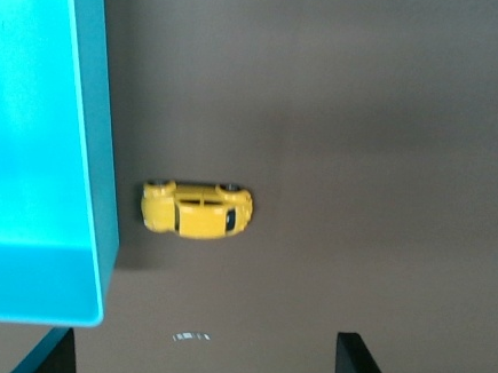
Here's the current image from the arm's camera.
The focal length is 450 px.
the depth at the car at 190,209? -> 16.0 inches
Does the car at 190,209 measure wider than 4 inches across? Reply YES or NO. -> NO
Estimate the physical length of the car at 190,209 from the picture. -> 4.1 inches
